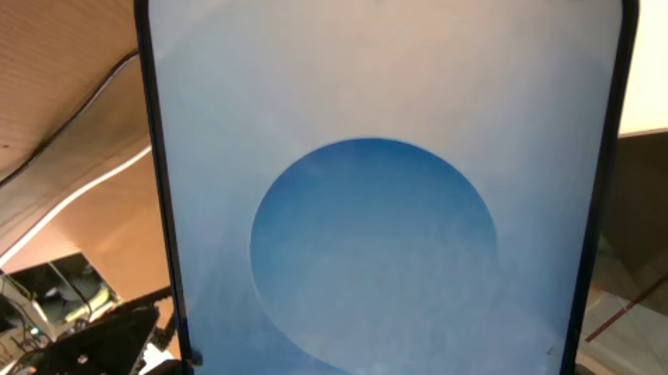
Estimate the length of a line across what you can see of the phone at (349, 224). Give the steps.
True size ~ 7.7 cm
Edges: (165, 224), (596, 224)
Size in the image = 596 - 165 = 431 px
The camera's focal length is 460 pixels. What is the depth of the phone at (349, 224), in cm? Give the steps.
Depth = focal length * true size / size in the image = 460 * 7.7 / 431 = 8.2 cm
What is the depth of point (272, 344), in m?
0.089
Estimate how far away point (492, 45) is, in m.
0.072
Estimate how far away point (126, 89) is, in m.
0.402
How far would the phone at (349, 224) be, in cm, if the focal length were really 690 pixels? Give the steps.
Depth = focal length * true size / size in the image = 690 * 7.7 / 431 = 12.3 cm
